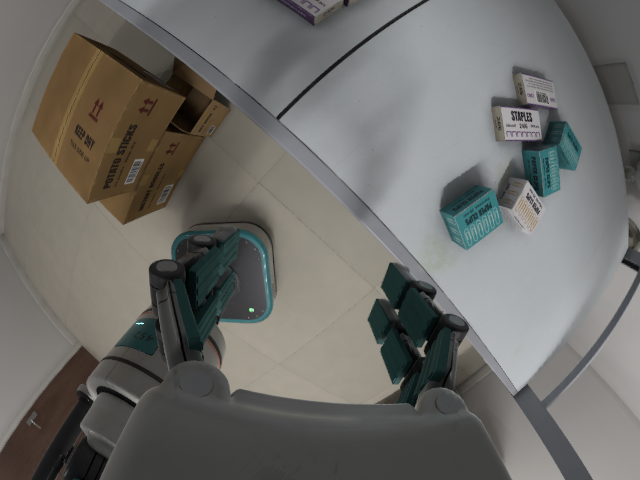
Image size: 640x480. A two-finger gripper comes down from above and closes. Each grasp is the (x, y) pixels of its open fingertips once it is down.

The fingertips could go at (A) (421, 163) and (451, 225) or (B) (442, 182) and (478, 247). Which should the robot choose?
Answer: B

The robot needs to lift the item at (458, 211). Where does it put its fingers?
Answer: [[458, 255], [470, 170]]

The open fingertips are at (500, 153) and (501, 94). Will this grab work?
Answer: Yes

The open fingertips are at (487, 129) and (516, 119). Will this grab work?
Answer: No

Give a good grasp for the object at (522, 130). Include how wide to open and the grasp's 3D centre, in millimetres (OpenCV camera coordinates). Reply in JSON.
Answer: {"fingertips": [[500, 92], [508, 157]], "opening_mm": 73, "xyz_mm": [198, -123, 188]}

